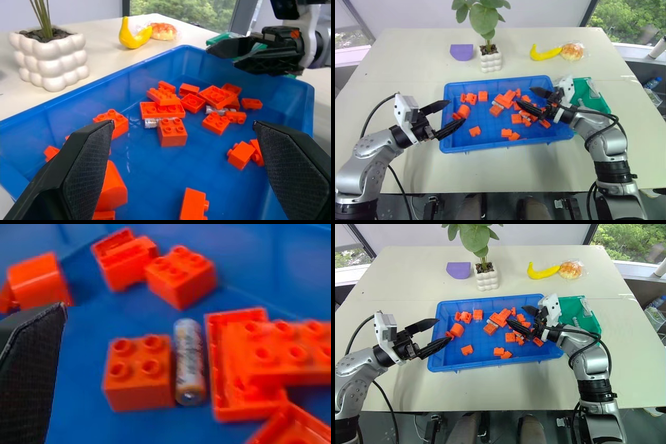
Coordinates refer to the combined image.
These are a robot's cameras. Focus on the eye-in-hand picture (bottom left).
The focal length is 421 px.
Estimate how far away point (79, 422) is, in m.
0.196
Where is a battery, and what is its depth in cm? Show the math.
Location: (185, 359)
Edge pixels: (175, 362), (202, 361)
Apparent span = √((202 - 175)² + (362 - 361)²) = 27 px
Actual span ≈ 1.3 cm
Depth = focal length × actual span / apparent span = 421 × 1.3 / 27 = 20.3 cm
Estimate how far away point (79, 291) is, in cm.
28.7
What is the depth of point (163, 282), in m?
0.250
